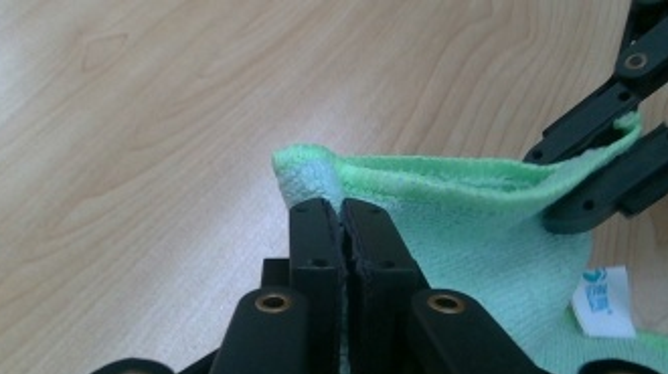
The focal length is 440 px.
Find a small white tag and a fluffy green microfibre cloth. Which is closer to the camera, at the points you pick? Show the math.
Small white tag: at (602, 296), depth ≈ 18.2 cm
Fluffy green microfibre cloth: at (464, 205), depth ≈ 12.2 cm
Compare the depths: 12.2 < 18.2
Closer: fluffy green microfibre cloth
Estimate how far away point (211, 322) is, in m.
0.171
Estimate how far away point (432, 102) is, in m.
0.228
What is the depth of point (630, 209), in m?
0.132
